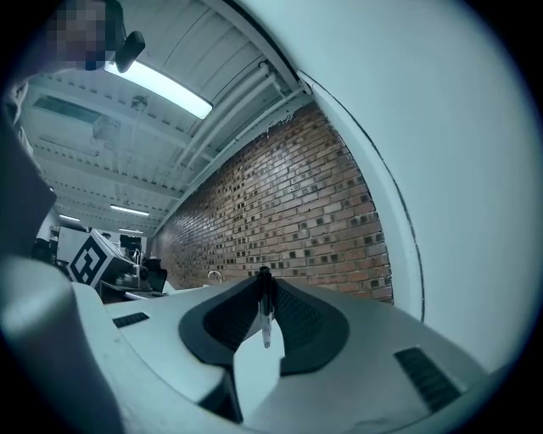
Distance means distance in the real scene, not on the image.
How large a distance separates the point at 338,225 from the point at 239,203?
98.0 cm

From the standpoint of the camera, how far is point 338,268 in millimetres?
673

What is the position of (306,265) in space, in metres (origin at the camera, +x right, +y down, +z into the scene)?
(0.233, 0.335, 0.791)

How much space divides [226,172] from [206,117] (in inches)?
30.50

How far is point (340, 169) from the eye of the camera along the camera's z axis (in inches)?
31.08

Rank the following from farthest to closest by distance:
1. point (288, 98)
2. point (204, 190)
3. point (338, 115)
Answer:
1. point (204, 190)
2. point (288, 98)
3. point (338, 115)

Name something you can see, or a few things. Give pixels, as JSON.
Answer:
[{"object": "thin black pen", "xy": [265, 314]}]

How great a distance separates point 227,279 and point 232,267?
0.500 ft

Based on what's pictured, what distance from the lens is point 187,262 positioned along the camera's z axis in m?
1.918

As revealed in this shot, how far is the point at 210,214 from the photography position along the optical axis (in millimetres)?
1682

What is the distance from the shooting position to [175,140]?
1432 millimetres

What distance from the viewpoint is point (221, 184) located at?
1.677 metres

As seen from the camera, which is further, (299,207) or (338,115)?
(299,207)

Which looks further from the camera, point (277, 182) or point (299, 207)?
point (277, 182)

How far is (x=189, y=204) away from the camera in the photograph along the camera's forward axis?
2336 mm

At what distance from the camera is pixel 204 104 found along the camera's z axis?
0.952 metres

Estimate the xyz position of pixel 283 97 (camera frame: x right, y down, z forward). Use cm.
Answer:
(13.0, -121.3, 103.9)

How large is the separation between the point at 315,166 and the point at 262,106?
1.319m
